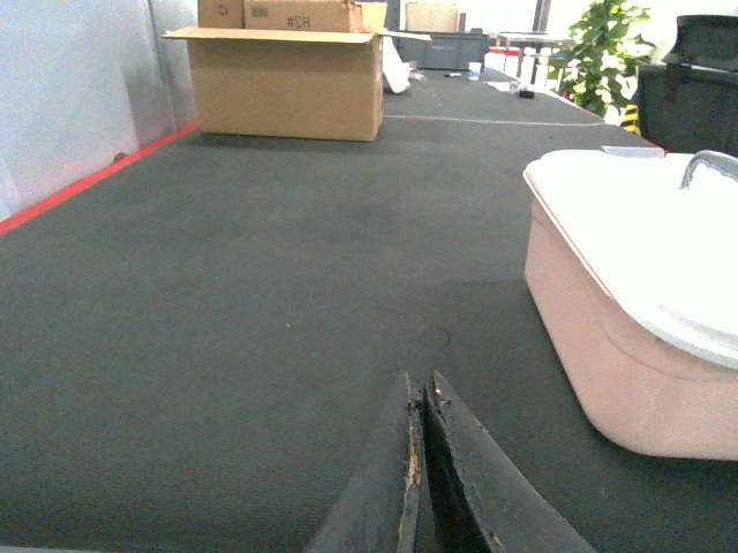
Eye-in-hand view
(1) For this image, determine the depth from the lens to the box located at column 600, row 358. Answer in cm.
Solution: About 33.9 centimetres
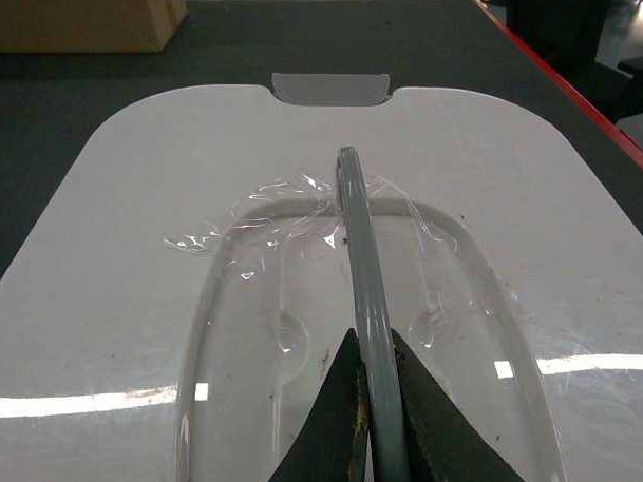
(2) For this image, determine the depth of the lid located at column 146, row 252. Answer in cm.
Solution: About 14.7 centimetres
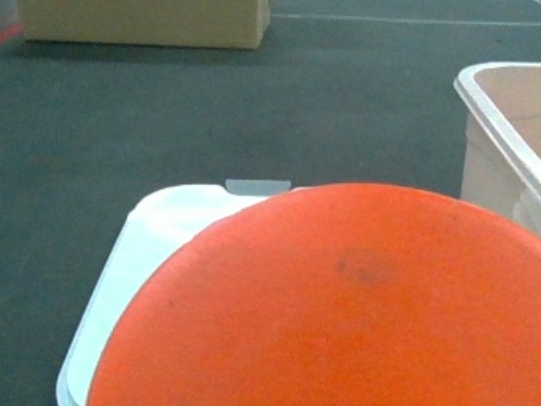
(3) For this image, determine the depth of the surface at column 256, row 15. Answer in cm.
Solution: About 121.3 centimetres
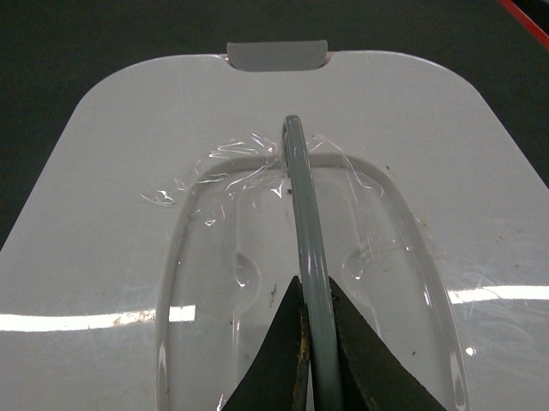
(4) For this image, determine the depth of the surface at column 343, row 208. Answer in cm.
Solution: About 14.7 centimetres
